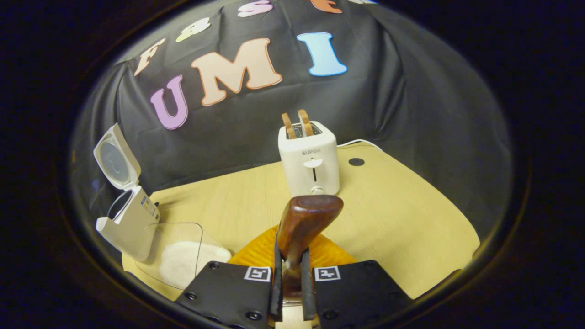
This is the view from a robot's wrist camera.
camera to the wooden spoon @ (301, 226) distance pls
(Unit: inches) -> 2.9in
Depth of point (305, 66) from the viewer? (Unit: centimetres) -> 47.5cm
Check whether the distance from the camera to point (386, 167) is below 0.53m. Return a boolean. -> true
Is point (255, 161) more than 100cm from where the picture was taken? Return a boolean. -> false
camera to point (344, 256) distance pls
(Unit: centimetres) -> 8.5cm
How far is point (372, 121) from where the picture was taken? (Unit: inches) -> 23.0in
